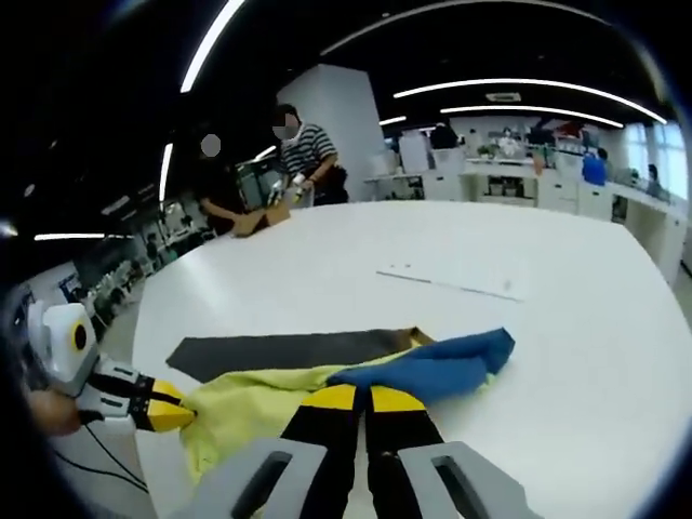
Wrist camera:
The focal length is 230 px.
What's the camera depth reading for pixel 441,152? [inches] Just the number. 76
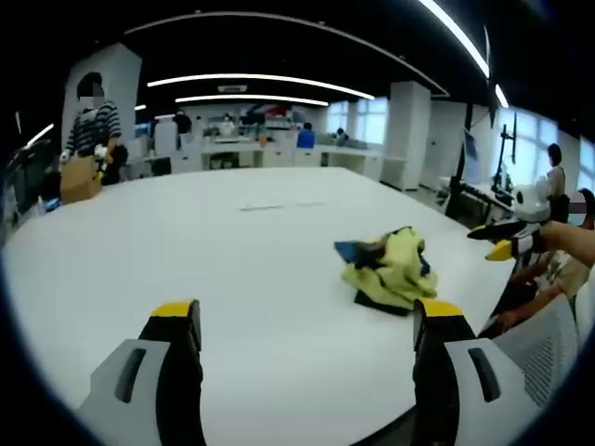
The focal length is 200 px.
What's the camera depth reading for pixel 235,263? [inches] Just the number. 13
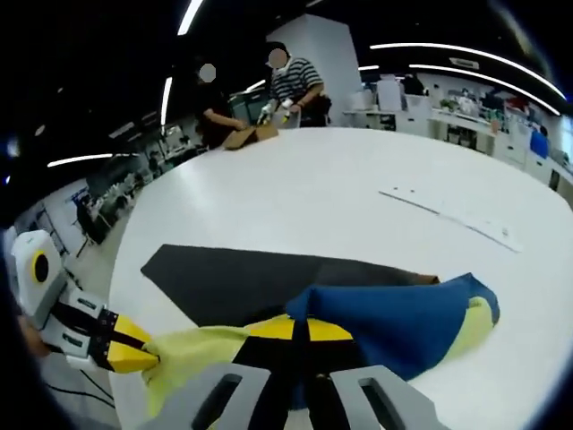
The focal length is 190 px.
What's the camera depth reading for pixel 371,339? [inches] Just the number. 4
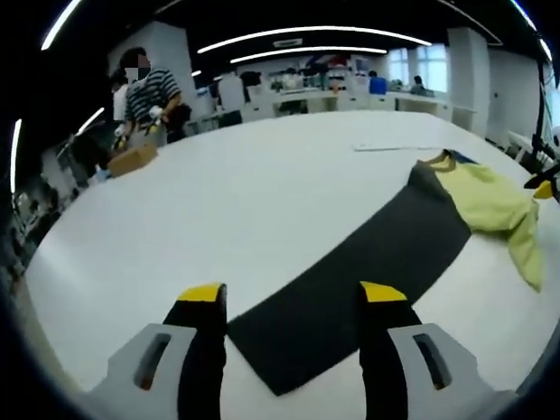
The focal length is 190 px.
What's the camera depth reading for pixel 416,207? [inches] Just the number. 9
